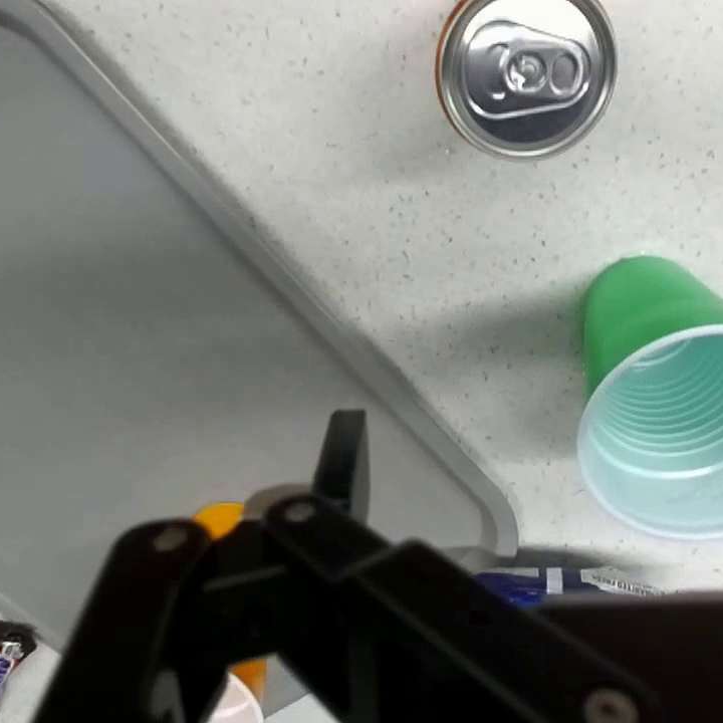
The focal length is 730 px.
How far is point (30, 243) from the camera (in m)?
0.365
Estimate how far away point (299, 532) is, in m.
0.107
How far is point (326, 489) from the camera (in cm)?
12.4
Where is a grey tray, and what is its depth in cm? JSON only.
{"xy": [70, 368], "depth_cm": 39.7}
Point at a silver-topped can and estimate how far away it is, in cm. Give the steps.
Location: (525, 76)
Endpoints: (437, 79), (614, 79)
Size in the image = 614 - 437 = 177 px
Actual size: about 5.4 cm
Depth = focal length * actual size / size in the image = 730 * 5.4 / 177 = 22.3 cm
